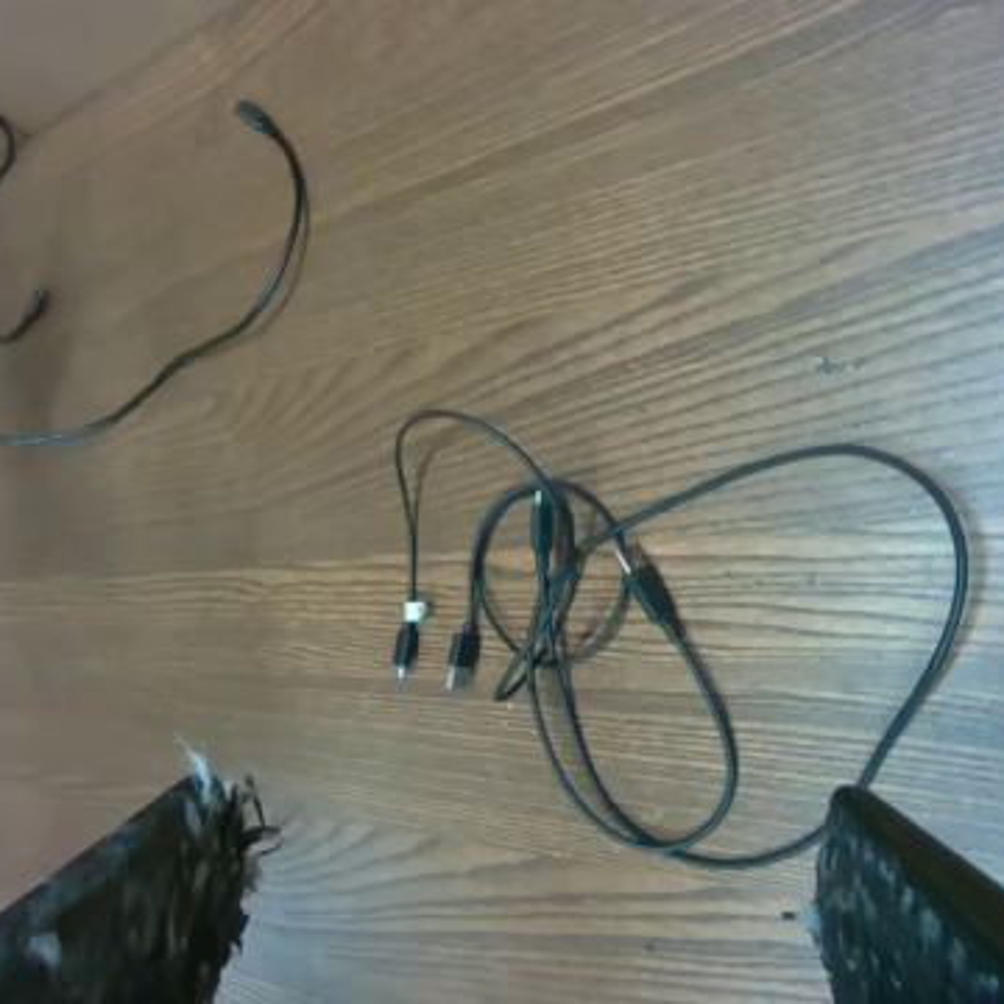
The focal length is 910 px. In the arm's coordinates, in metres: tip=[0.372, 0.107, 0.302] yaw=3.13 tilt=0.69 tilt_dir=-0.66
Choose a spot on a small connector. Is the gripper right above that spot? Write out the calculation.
Small connector: pixel (461, 659)
Going straight down, the gripper lands at: (981, 564)
Error right in the picture: about -0.259 m
Error up in the picture: about -0.068 m
Picture right, in the arm's axes = (cos(yaw), sin(yaw)) = (cos(3.13), sin(3.13)) = (-1.000, 0.012)
Picture up, in the arm's axes = (-sin(yaw), cos(yaw)) = (-0.012, -1.000)
Move = error right * picture right + error up * picture up = -0.259 * (-1.000, 0.012) + (-0.068) * (-0.012, -1.000) = (0.260, 0.065) m
Goal = tip + move = (0.372, 0.107) + (0.260, 0.065) = (0.632, 0.172) m
Distance to move = sqrt(0.260^2 + 0.065^2) = 0.268 m
Lined up (within 0.02 m)? 0.268 >= 0.02, so no
